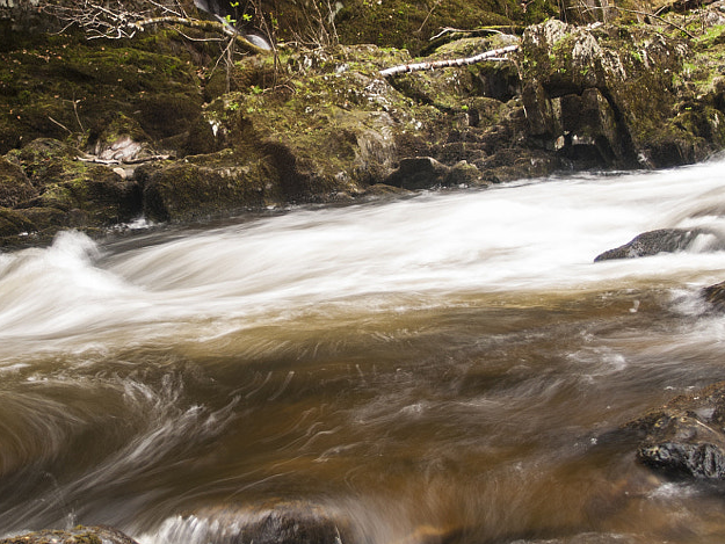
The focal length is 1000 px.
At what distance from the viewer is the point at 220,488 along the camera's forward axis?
4231mm

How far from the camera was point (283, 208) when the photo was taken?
10912 mm

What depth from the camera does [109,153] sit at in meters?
10.7

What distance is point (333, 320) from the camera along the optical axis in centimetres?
688

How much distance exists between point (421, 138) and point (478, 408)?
24.2ft

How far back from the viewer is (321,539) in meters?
3.63

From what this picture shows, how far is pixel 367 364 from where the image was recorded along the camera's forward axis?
226 inches

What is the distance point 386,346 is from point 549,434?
5.69ft

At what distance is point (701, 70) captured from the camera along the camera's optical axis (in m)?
13.4

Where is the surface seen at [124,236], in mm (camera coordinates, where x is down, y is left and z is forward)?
(-364, 2413, 9875)

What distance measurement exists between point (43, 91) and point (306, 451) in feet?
24.6

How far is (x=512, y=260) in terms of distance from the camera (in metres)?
8.53

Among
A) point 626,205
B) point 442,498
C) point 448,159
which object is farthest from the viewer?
point 448,159

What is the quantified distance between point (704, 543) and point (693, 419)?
757 mm

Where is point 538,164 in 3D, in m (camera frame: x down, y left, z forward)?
(-1.30, -2.07, 12.47)

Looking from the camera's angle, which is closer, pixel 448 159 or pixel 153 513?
pixel 153 513

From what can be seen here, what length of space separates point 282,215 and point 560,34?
4276 millimetres

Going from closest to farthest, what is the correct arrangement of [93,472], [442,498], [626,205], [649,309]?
[442,498] < [93,472] < [649,309] < [626,205]

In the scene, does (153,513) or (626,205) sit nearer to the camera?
(153,513)

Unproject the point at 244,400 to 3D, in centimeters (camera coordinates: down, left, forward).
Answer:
(70, 66, 543)

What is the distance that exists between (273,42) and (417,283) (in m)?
6.41

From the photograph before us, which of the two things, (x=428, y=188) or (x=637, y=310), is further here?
(x=428, y=188)

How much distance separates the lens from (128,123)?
35.9 ft
